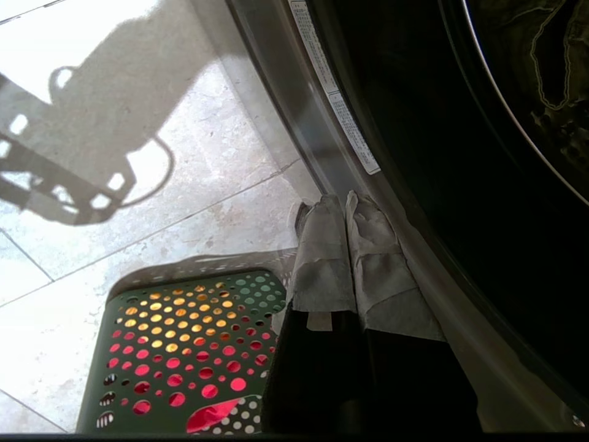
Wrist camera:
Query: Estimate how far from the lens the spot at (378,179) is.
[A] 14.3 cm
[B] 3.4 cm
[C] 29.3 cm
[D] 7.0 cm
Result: [C]
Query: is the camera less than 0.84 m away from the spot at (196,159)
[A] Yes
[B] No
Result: [A]
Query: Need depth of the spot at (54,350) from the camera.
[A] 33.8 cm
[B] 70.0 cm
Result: [B]
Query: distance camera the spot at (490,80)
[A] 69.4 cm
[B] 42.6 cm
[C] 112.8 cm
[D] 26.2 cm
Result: [D]
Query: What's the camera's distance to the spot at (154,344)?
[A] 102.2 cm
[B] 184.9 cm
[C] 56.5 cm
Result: [C]
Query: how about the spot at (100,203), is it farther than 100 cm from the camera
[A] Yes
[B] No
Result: [B]
